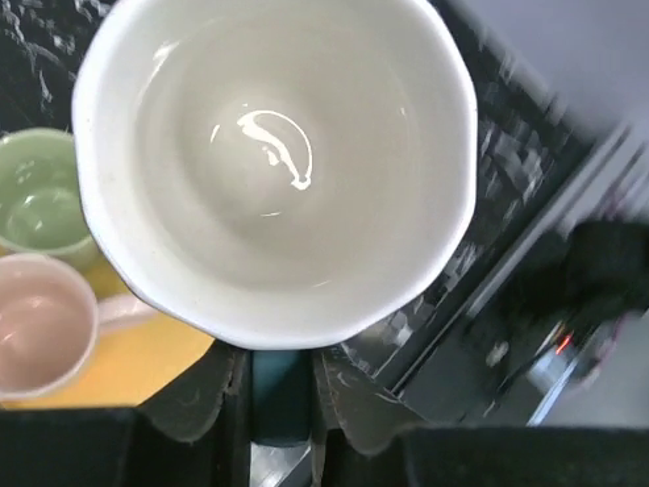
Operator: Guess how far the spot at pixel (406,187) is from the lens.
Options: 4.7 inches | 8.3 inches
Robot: 4.7 inches
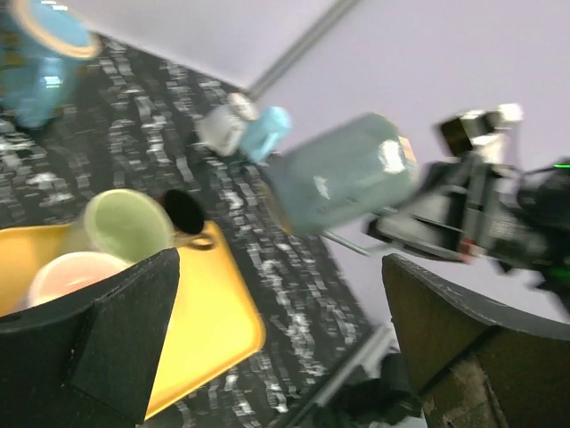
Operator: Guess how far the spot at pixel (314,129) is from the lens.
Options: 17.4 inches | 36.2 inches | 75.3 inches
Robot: 36.2 inches
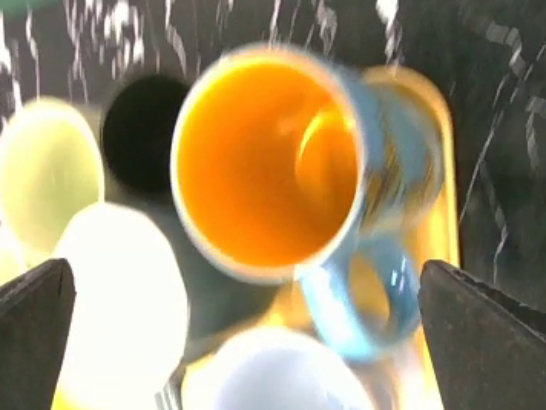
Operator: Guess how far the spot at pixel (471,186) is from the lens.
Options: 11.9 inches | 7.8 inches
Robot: 11.9 inches
